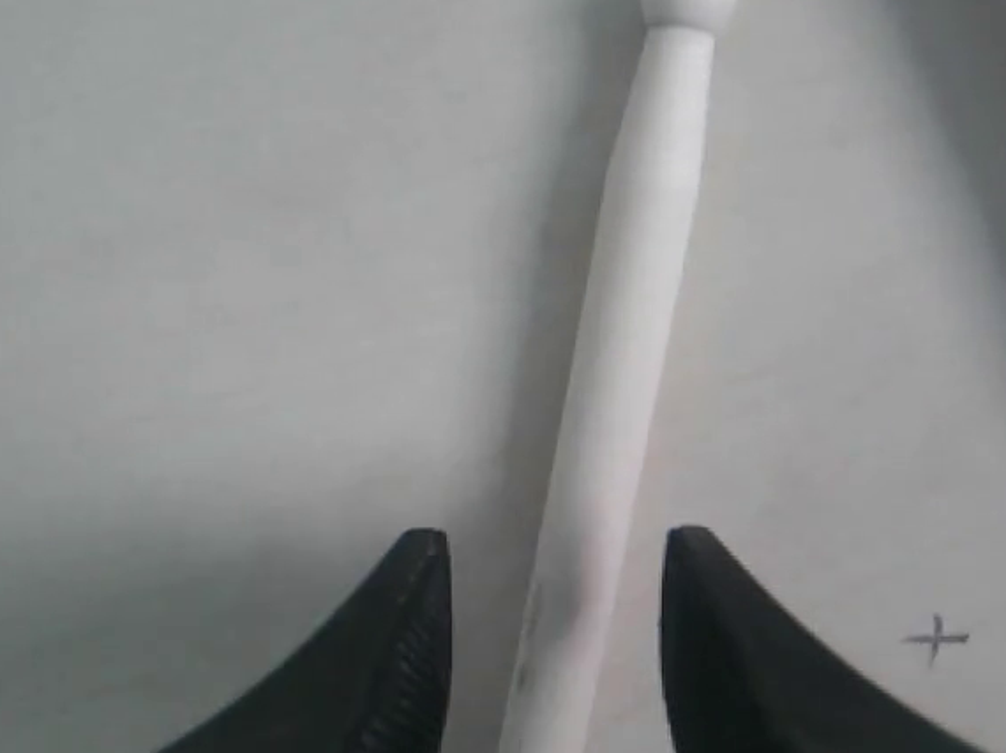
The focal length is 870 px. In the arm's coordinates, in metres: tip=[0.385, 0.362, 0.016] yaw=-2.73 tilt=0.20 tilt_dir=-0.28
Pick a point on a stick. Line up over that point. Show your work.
Stick: pixel (630, 350)
Going straight down, the gripper lands at: (578, 528)
Error right in the image ≈ 0.007 m
Error up in the image ≈ 0.029 m
Image right, in the arm's axes = (cos(yaw), sin(yaw)) = (cos(-2.73), sin(-2.73)) = (-0.916, -0.400)
Image up, in the arm's axes = (-sin(yaw), cos(yaw)) = (0.400, -0.916)
Move = error right * image right + error up * image up = 0.007 * (-0.916, -0.400) + 0.029 * (0.400, -0.916) = (0.005, -0.029) m
New position = tip + move = (0.385, 0.362) + (0.005, -0.029) = (0.390, 0.333) m
Distance to move = sqrt(0.005^2 + (-0.029)^2) = 0.029 m
Lined up before moving (within 0.02 m)? 0.029 >= 0.02, so no
